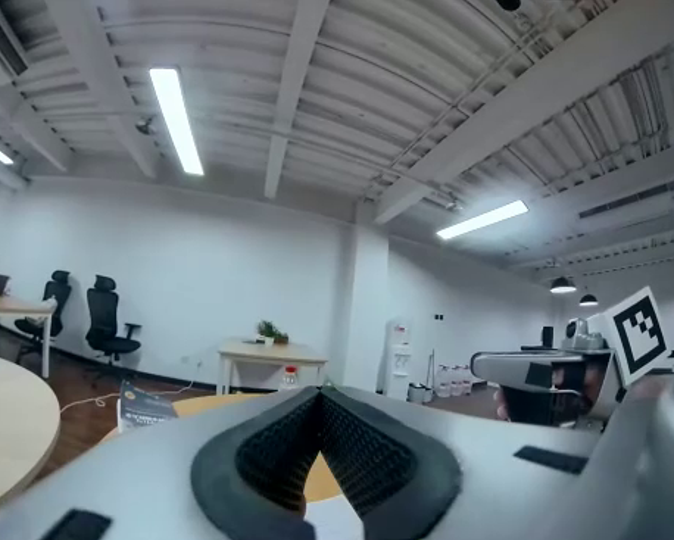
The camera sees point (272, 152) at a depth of 80.0 in.
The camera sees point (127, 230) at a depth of 86.6 in.
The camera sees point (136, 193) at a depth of 89.9 in.
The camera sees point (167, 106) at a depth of 42.5 in.
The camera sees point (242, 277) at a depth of 106.8 in.
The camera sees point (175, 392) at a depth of 78.3 in.
